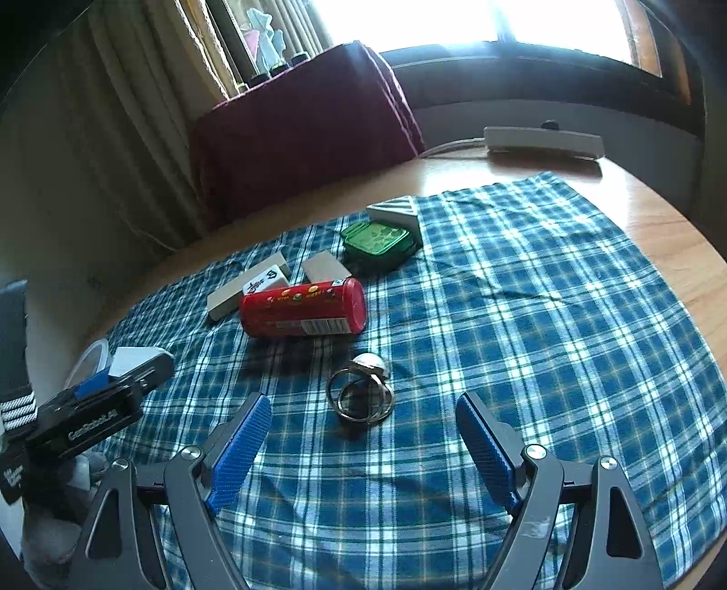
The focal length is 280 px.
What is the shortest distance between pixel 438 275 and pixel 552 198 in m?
0.172

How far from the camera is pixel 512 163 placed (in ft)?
0.995

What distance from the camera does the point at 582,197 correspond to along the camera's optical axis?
0.662 ft

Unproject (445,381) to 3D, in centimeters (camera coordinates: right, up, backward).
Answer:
(4.3, -3.4, -14.1)

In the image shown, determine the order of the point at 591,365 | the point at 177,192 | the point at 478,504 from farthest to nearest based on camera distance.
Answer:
1. the point at 177,192
2. the point at 591,365
3. the point at 478,504

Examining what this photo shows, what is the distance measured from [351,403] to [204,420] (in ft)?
0.373

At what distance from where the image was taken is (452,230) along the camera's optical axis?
0.227 metres

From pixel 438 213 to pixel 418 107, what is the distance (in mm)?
452

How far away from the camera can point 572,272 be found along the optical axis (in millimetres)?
157

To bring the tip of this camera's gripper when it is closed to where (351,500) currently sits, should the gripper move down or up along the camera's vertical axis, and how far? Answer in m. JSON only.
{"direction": "down", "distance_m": 0.051}

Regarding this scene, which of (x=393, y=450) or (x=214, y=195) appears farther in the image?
(x=214, y=195)

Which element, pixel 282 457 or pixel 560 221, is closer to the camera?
pixel 282 457

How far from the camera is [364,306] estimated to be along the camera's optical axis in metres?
0.183

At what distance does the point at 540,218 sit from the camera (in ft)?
0.672

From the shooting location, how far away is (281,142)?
1.354ft

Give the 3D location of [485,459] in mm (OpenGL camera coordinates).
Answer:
(41, -48, -79)

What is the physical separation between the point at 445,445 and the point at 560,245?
0.176m

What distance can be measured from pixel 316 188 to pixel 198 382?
0.364 meters

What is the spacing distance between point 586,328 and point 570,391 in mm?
46

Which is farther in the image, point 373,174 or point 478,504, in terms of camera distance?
point 373,174

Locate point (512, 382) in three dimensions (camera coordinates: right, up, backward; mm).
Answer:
(77, -34, -128)

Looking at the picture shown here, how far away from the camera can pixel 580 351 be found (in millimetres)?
122

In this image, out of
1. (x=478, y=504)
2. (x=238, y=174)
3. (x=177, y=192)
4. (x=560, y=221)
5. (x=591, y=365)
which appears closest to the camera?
(x=478, y=504)

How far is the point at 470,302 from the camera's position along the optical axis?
0.170 meters

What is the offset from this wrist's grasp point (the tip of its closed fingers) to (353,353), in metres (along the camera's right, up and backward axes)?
(-0.008, 0.014, -0.042)

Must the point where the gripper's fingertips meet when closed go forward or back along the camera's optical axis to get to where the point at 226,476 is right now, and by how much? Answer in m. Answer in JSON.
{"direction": "back", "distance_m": 0.062}

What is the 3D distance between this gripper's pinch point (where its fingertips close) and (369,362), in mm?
18
